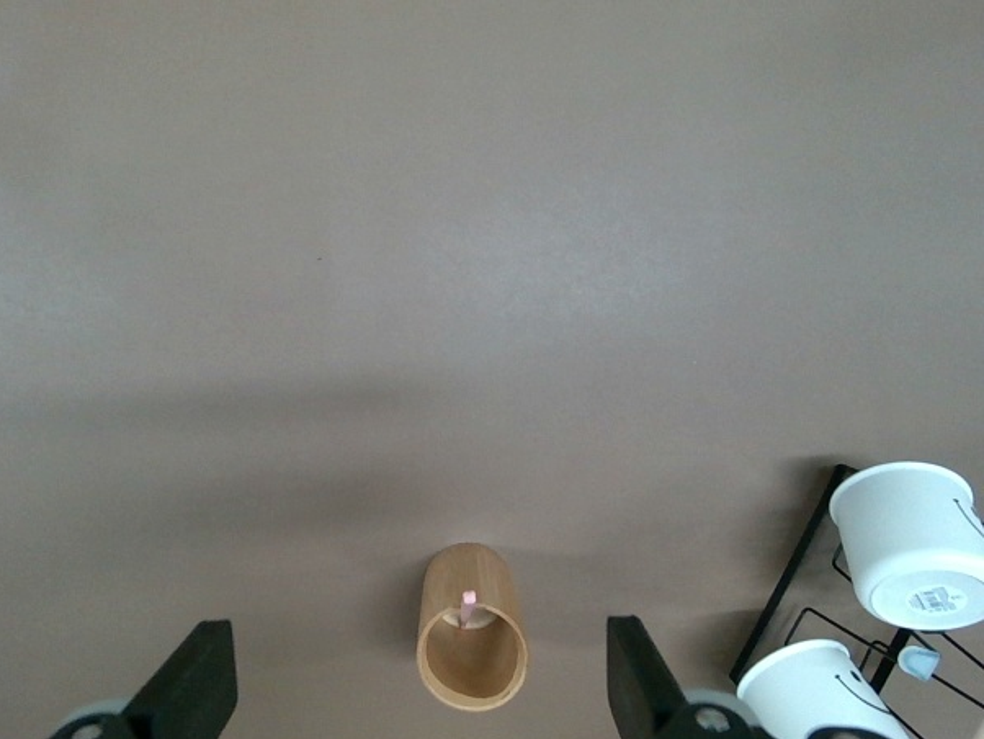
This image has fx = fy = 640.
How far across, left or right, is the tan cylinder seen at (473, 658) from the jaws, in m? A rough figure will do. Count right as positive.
0.02

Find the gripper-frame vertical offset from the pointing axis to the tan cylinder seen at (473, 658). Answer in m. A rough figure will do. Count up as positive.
-0.19

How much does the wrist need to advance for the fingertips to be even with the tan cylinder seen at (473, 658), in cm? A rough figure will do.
33

